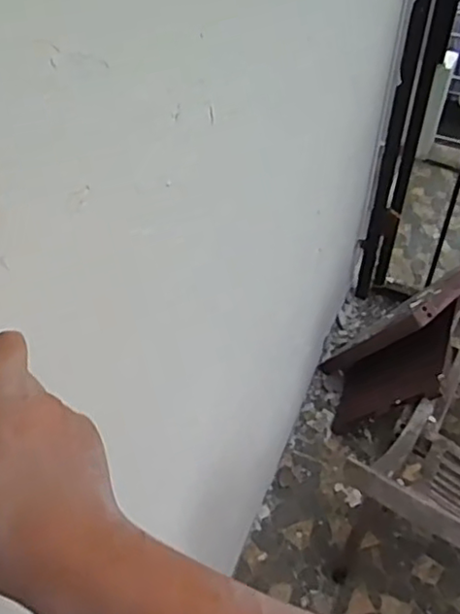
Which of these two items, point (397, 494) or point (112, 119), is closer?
point (112, 119)

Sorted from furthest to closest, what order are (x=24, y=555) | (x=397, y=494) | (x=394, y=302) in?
(x=394, y=302), (x=397, y=494), (x=24, y=555)

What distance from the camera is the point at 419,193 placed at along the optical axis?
109.35 inches

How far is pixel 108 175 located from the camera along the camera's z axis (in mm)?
429

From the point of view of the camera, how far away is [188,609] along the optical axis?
13.58 inches

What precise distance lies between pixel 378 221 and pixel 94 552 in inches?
69.43

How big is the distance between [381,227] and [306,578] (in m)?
1.016

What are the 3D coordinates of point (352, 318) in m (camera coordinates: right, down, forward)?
(0.419, 0.032, 2.142)

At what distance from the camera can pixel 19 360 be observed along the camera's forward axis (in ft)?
1.122

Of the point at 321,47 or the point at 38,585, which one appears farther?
the point at 321,47

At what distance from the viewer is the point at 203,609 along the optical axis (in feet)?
1.136

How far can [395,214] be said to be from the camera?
193.3cm

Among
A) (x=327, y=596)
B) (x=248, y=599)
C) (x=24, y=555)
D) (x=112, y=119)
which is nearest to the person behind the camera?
(x=24, y=555)

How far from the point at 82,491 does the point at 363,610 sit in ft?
4.526

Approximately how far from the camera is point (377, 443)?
180.4cm

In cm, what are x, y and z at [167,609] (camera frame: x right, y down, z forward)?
(-2.9, 14.6, 34.1)

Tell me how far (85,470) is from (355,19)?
151.0 centimetres

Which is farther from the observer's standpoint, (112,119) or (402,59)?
(402,59)

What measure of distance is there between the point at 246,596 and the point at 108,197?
258 millimetres

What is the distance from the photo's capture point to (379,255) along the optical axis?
6.892 ft

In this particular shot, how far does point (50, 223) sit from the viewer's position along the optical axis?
397 mm

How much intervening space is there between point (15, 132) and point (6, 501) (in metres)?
0.179

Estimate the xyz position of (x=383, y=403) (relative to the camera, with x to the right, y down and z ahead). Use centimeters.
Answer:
(41.4, 25.1, 172.0)
